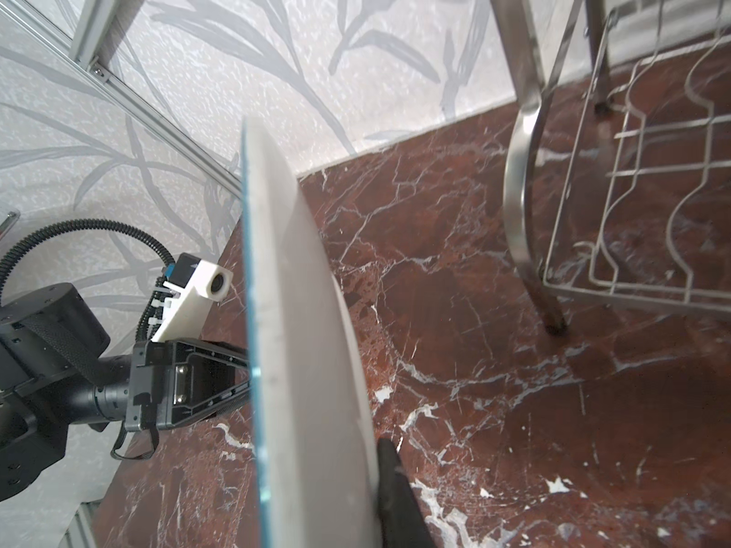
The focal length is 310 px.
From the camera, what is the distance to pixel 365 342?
0.369 metres

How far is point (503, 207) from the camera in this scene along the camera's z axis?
0.596 feet

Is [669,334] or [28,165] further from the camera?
[28,165]

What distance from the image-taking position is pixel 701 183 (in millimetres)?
252

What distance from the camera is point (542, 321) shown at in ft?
0.887

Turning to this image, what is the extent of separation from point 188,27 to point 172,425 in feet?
1.852

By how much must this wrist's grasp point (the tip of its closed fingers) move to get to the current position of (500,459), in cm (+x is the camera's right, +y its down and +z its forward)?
(10.9, 8.3, 14.8)

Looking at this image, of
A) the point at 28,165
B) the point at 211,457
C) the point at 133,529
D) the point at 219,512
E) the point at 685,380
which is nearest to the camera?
the point at 685,380

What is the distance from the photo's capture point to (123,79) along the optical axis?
626mm

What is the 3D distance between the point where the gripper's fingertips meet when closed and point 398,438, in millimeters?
225

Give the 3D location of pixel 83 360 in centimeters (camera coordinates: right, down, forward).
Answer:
(-23.7, 6.8, 24.9)

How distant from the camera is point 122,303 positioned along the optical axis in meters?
0.653

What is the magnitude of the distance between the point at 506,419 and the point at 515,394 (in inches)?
0.79

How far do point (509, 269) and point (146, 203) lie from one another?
764 mm

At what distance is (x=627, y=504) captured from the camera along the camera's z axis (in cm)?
19.6

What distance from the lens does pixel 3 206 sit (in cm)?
46.8

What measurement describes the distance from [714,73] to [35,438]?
63.9cm

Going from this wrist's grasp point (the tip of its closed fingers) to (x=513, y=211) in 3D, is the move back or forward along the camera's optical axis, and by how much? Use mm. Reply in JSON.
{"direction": "forward", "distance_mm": 85}

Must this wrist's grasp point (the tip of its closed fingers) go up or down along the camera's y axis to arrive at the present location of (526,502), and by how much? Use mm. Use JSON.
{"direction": "down", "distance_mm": 101}

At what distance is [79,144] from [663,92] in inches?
35.86

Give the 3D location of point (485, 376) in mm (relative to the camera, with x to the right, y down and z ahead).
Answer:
(106, 85, 276)

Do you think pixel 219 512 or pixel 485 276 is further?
pixel 219 512

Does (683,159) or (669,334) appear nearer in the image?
(669,334)

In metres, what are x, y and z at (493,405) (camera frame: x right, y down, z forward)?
(0.107, 0.104, 0.262)

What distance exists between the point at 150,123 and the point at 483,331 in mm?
801

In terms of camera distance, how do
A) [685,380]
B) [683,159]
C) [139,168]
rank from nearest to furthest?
[685,380], [683,159], [139,168]

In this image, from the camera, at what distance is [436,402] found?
29.0 centimetres
